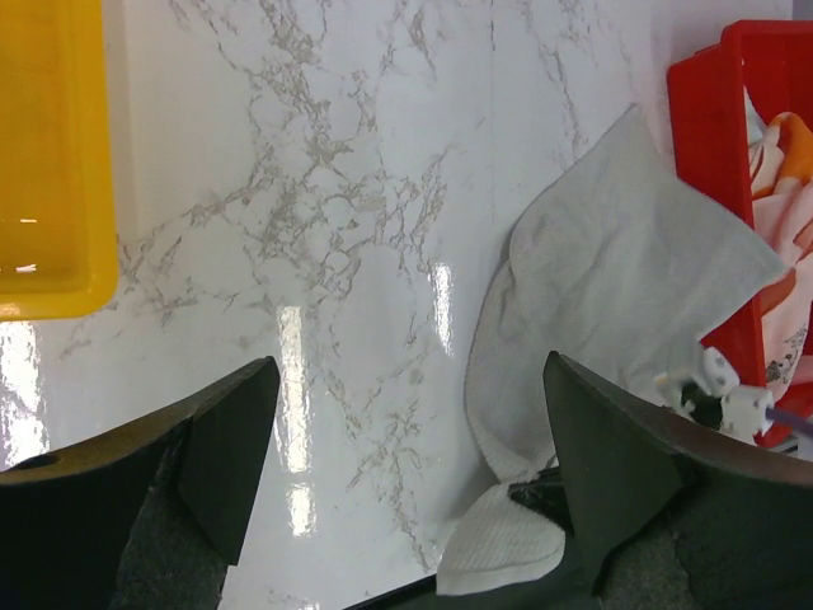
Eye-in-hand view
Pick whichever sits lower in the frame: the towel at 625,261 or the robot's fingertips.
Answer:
The robot's fingertips.
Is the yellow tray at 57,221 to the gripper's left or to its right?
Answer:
Left.
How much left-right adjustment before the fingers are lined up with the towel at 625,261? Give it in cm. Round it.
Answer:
Right 21 cm.
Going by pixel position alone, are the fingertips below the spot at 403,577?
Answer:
No.
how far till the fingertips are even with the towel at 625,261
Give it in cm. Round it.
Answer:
27 cm.
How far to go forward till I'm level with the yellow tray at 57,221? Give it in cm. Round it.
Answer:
12 cm.
